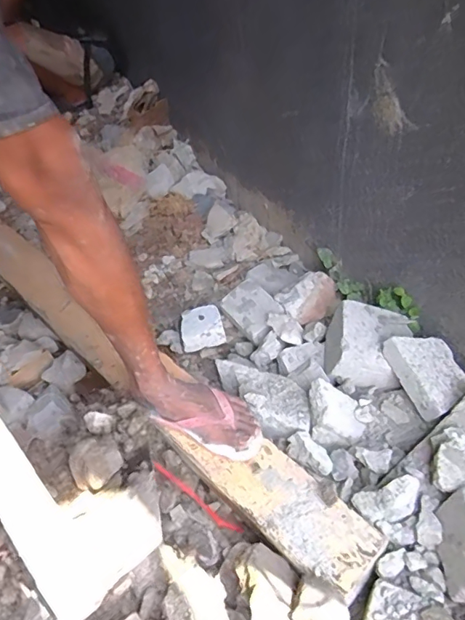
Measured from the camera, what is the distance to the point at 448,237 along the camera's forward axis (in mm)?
781

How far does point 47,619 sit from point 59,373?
61.0 cm

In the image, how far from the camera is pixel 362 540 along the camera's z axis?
2.184 feet

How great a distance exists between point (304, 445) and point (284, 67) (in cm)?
75.8

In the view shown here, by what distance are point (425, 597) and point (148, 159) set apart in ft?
4.644

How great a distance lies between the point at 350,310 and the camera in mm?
929

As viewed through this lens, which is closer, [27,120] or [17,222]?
[27,120]

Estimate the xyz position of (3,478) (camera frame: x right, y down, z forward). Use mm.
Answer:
(-228, 168, 470)

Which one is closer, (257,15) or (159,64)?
(257,15)

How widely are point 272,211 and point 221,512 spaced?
2.693ft

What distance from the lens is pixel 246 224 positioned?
1.368 meters

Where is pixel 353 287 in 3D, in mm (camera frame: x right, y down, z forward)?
(269, -50, 1053)

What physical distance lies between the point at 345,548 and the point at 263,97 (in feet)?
3.114

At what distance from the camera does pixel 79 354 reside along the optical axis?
103.6 centimetres

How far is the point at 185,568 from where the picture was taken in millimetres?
700

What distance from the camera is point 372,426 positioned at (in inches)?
33.11

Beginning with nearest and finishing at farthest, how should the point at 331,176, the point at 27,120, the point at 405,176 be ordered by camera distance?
the point at 27,120 < the point at 405,176 < the point at 331,176

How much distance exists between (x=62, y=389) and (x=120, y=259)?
0.537 meters

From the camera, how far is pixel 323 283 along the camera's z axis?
1.077m

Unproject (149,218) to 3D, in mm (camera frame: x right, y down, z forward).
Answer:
(-249, -274, 1439)

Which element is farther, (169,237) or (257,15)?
(169,237)

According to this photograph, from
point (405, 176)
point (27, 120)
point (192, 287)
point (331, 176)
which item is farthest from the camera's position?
point (192, 287)

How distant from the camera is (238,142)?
1333 millimetres
